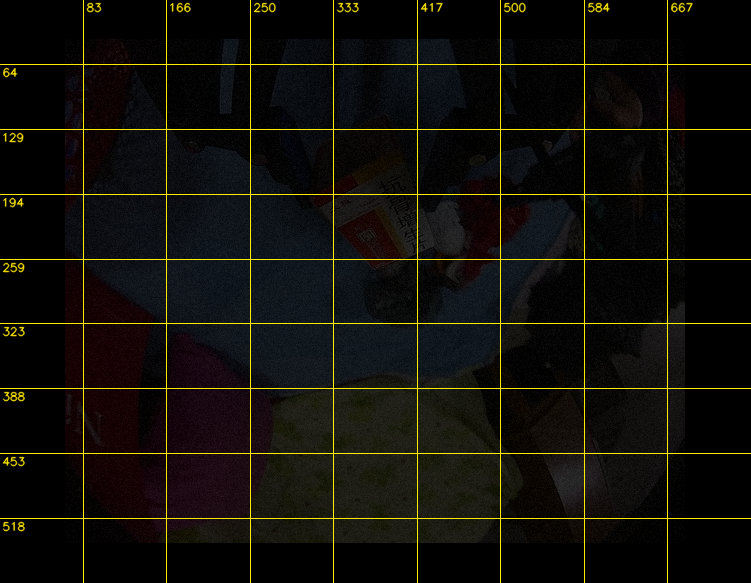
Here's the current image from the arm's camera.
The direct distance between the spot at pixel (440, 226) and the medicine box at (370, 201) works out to 6 inches.
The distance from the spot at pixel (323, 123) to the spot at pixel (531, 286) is 29 inches.
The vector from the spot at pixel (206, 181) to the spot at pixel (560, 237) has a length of 27 inches.
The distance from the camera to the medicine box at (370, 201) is 4 inches.
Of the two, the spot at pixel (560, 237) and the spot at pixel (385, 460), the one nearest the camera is the spot at pixel (560, 237).
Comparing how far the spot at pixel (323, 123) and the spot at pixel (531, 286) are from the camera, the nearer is the spot at pixel (323, 123).
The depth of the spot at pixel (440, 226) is 9 inches.
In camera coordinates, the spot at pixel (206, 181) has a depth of 6 inches.
